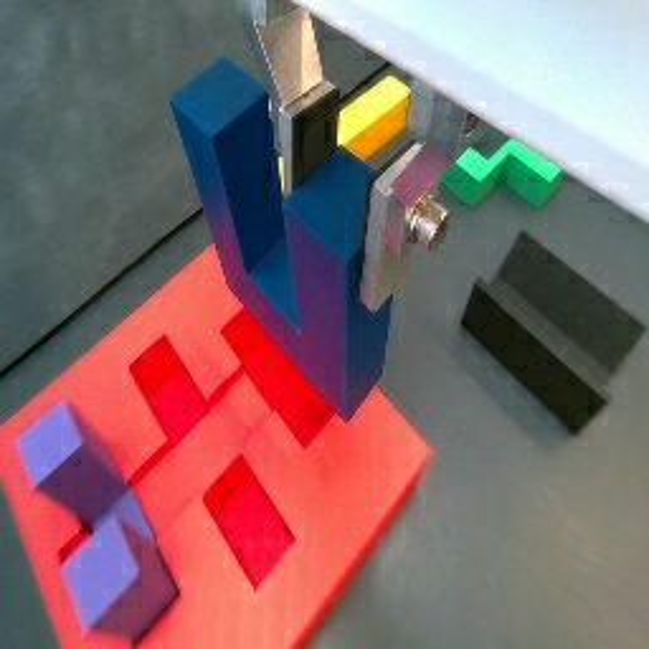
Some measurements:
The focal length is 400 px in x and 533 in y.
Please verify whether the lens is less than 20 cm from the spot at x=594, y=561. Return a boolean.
False
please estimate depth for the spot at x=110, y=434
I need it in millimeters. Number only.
289
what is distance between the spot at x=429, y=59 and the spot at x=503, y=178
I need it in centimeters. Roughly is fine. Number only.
44
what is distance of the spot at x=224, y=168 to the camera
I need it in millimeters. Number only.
174
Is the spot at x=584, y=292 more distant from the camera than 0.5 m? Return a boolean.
False
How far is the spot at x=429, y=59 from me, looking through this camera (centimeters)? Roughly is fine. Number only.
7
